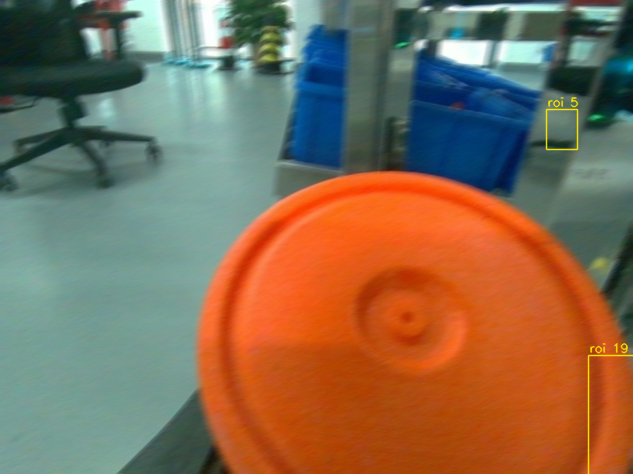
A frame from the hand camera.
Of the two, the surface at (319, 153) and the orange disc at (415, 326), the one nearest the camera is the orange disc at (415, 326).
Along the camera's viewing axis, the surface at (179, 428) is 7 centimetres out.
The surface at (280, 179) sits 82 centimetres from the camera.
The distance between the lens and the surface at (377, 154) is 71 centimetres.
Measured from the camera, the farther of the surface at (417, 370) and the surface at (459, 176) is the surface at (459, 176).
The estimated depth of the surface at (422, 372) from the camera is 7 centimetres.
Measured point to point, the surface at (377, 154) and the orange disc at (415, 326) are 66 centimetres apart.
